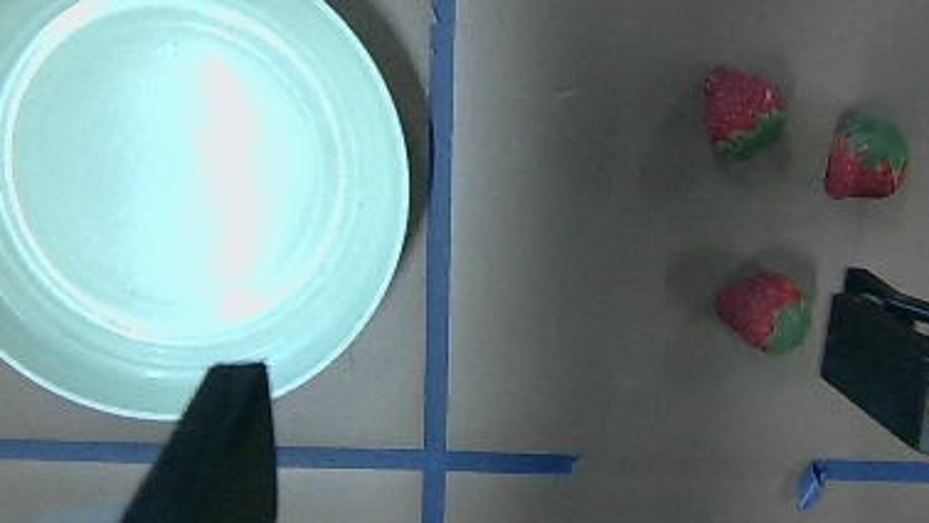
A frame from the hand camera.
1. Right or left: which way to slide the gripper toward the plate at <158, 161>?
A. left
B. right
A. left
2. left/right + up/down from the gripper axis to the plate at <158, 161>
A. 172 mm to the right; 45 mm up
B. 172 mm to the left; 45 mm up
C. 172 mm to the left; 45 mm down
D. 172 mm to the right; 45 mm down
C. 172 mm to the left; 45 mm down
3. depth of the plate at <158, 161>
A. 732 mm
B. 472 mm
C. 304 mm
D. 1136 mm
B. 472 mm
